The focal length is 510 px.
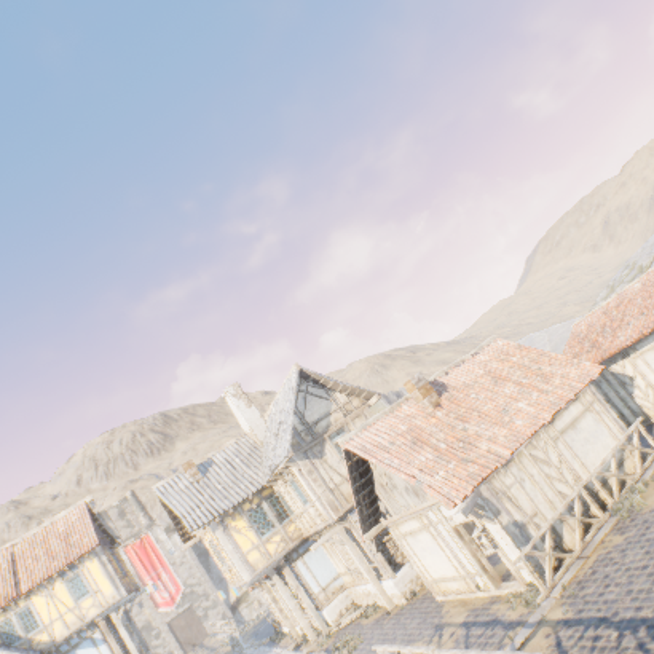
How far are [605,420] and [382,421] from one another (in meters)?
6.85

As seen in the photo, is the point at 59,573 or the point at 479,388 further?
the point at 59,573

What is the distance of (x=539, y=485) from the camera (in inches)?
511

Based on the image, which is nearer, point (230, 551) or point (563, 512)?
point (563, 512)

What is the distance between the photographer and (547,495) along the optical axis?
1291cm

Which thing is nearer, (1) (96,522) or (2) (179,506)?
(2) (179,506)

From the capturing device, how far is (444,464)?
43.5ft

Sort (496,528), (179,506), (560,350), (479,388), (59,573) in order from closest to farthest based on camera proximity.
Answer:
(496,528), (479,388), (179,506), (59,573), (560,350)

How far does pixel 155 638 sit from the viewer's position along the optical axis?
55.4 m

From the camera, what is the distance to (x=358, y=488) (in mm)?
16009

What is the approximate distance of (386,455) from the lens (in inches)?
555

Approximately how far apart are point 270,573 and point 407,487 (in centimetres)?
1104

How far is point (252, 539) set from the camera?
22499mm

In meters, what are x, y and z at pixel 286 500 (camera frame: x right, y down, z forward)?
(-1.72, 7.87, 22.84)

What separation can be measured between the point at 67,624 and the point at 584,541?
1015 inches

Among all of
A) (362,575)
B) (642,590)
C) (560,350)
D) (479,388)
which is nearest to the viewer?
(642,590)

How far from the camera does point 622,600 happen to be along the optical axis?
30.0 ft

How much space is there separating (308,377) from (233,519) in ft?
23.6

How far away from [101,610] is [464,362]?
2284 cm

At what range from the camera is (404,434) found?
48.5 feet

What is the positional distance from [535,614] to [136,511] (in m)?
64.0

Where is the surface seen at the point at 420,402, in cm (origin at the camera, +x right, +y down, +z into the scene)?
(305, 248, 1601)

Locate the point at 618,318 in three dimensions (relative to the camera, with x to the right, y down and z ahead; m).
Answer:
(11.00, -0.28, 18.30)
